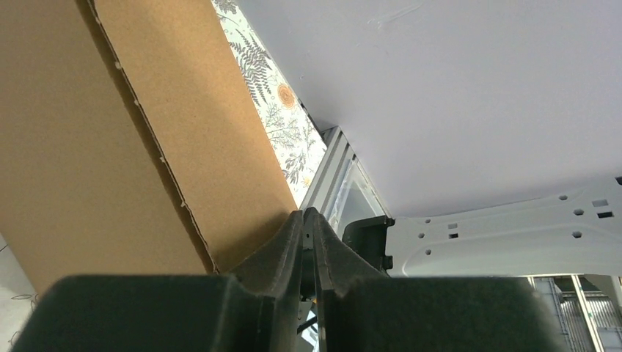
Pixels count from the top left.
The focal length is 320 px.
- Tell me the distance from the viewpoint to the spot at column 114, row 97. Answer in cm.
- It's 10.5 centimeters away.
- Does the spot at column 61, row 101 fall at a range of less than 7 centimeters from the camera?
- No
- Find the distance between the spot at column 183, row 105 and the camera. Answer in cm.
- 11.8 centimeters.
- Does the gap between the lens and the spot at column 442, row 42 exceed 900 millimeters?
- No
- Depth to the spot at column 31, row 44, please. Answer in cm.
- The camera is 11.4 centimeters from the spot at column 31, row 44.
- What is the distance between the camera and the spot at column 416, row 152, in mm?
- Roughly 631 millimeters.
